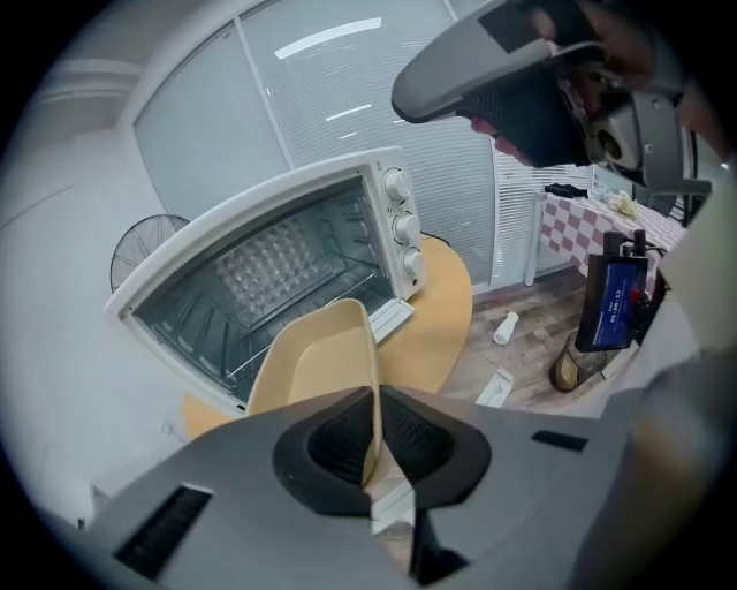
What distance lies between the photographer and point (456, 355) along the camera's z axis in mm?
232

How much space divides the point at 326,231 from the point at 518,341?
120.0 centimetres

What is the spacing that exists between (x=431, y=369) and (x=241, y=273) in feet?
1.409

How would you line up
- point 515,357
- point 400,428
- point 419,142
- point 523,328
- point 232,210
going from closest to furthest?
point 400,428
point 232,210
point 419,142
point 515,357
point 523,328

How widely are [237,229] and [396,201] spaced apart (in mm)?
202

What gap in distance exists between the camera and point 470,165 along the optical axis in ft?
2.420

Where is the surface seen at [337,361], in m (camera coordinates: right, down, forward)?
(-0.035, 0.068, 0.175)

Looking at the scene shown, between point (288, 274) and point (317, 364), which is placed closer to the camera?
point (317, 364)

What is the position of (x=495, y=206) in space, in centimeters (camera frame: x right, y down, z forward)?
(76.7, -55.6, 86.8)

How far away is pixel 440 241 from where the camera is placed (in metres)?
0.532

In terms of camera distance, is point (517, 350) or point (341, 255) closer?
point (341, 255)

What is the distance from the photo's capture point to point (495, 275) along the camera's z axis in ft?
3.879

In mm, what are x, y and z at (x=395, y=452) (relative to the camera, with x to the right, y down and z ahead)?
(15, 101, 89)

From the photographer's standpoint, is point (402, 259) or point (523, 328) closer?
point (402, 259)

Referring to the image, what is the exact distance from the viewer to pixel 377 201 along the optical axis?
0.216 meters

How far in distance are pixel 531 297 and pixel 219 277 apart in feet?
5.716

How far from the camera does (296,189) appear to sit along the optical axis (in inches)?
5.99

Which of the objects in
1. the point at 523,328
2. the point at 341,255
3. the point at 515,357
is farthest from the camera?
the point at 523,328

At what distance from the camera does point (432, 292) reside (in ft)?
1.153

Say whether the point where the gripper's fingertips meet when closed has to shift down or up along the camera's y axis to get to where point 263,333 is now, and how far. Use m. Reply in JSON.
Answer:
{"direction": "down", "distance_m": 0.035}

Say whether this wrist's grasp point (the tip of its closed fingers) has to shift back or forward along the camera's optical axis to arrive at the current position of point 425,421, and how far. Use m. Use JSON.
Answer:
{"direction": "back", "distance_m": 0.043}

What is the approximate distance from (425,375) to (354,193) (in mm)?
276

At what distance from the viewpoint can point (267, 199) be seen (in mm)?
139

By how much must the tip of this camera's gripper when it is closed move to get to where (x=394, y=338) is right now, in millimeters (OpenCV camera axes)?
(30, 17, 176)

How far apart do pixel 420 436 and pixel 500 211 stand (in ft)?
4.217

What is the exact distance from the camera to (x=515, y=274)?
1177mm

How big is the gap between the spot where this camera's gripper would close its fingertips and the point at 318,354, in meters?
0.111
